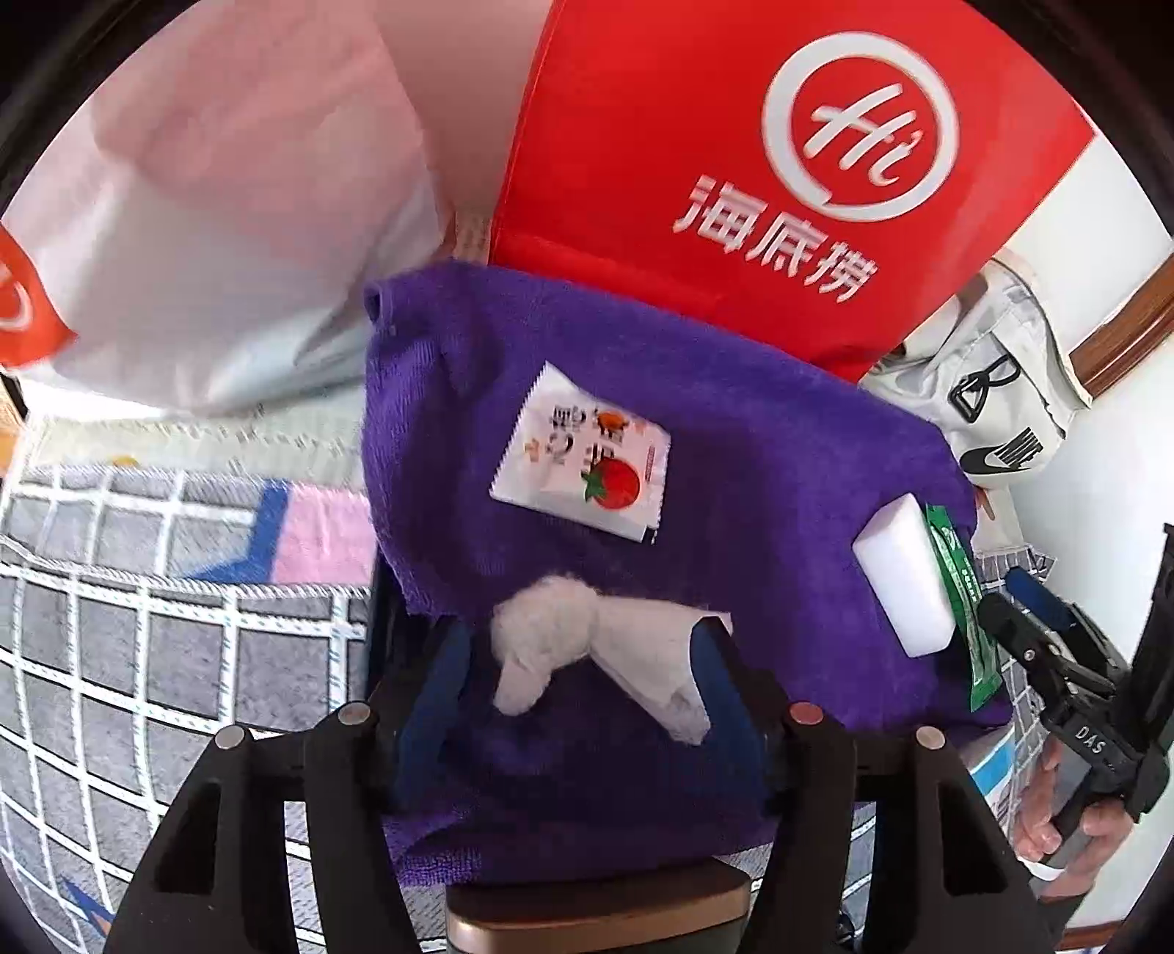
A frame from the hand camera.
[request] To push the white tissue wad closer to the sponge, which way in the camera image should the gripper shove it, right or left?
[reply] Right.
[request] If this were one lens of a stereo pair, which would show the larger disparity between left and right images: the white tissue wad or the sponge?
[reply] The white tissue wad.
[request] If the white tissue wad were moved halfway toward the green packet @ <962, 601>, would it then be left of the green packet @ <962, 601> in the camera's view?
[reply] Yes.
[request] Dragging both straight at the camera, does the white tissue wad reach it before the sponge?
[reply] Yes.
